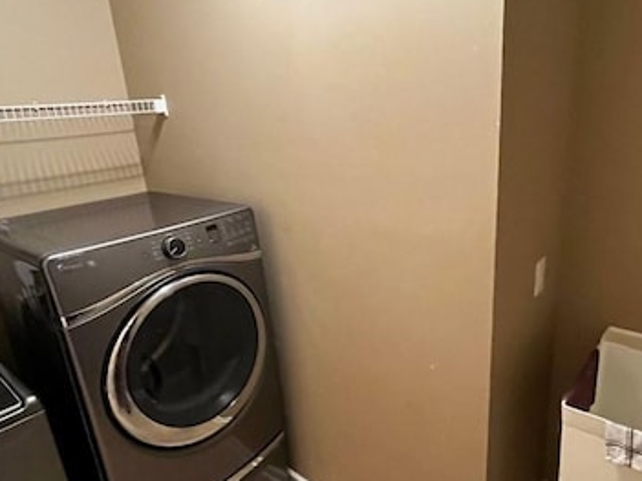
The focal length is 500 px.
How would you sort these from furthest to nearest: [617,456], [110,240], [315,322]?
[315,322] → [110,240] → [617,456]

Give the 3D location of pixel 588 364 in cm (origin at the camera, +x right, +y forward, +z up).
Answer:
(74, 131, -34)

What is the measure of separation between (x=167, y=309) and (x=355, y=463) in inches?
31.0

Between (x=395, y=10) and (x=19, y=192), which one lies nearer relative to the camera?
(x=395, y=10)

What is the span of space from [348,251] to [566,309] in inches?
28.6

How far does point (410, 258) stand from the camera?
1224 mm

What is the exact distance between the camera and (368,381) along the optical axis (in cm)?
145

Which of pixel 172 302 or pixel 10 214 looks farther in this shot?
pixel 10 214

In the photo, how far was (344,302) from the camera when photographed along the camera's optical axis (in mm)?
1427

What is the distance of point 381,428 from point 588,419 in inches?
23.7

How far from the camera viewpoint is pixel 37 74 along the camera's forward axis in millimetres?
1760

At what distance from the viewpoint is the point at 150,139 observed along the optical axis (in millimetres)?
1937

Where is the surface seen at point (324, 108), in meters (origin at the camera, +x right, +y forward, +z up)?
(0.02, 1.30, 0.33)

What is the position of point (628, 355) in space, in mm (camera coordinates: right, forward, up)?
(863, 1328, -324)

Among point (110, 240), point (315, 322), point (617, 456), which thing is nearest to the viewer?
point (617, 456)

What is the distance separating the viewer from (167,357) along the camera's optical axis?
1.46 meters

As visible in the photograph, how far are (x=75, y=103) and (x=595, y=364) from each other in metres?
1.81

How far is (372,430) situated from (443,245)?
684 mm

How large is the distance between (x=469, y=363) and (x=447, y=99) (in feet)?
2.02

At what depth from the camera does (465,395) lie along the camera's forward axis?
4.01 feet

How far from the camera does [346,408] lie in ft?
5.11

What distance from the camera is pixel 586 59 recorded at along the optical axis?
1292mm

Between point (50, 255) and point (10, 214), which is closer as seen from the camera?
point (50, 255)
